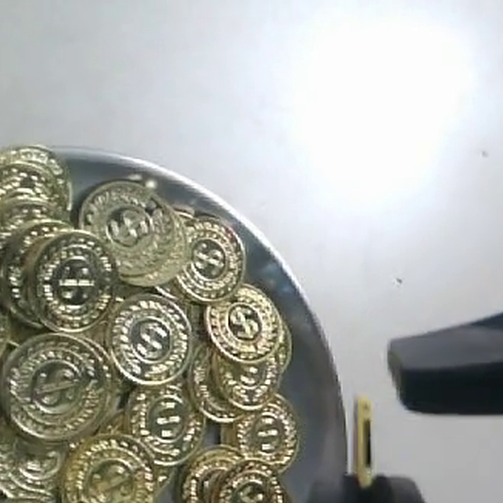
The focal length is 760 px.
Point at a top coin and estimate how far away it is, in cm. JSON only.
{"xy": [241, 323], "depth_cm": 30.3}
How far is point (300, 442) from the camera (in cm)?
32.2
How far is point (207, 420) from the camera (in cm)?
29.2
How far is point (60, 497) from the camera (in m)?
0.25
